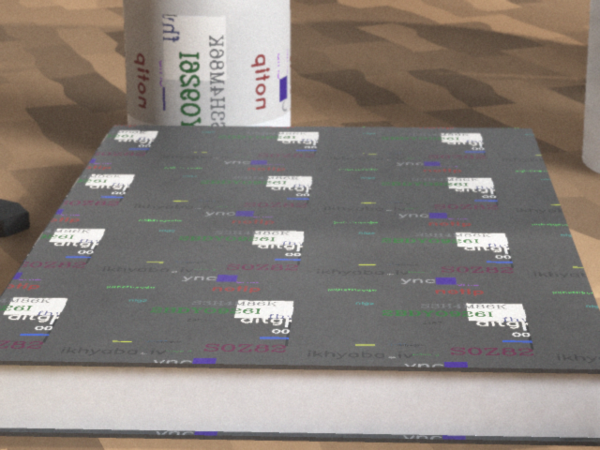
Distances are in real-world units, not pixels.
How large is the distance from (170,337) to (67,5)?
53.5cm

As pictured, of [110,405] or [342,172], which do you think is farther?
[342,172]

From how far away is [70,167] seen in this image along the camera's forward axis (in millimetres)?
539

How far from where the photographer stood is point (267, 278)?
378 mm

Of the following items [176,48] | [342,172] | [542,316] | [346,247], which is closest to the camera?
[542,316]

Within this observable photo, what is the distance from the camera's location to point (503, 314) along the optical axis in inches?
13.97

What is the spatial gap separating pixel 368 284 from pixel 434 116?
0.790 ft

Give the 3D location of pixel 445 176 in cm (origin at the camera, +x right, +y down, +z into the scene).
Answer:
(4.3, -1.4, 46.2)

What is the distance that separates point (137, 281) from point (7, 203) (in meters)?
0.11

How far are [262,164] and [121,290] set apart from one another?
114 millimetres

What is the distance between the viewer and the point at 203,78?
523 millimetres

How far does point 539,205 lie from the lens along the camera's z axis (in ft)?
1.43

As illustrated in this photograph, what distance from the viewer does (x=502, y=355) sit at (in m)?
0.33

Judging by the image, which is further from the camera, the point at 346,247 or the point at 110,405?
the point at 346,247

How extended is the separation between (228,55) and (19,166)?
8.3 cm

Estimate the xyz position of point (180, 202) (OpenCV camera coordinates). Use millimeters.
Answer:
(-33, -6, 439)

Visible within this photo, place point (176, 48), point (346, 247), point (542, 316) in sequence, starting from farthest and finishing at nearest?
point (176, 48), point (346, 247), point (542, 316)

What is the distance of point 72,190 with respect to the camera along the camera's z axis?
45.0 centimetres

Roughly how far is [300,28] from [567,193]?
11.84 inches

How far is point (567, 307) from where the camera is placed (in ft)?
1.18

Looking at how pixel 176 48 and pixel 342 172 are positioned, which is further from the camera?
pixel 176 48

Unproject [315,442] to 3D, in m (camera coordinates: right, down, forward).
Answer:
(0.003, 0.046, 0.332)

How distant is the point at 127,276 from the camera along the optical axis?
0.38m
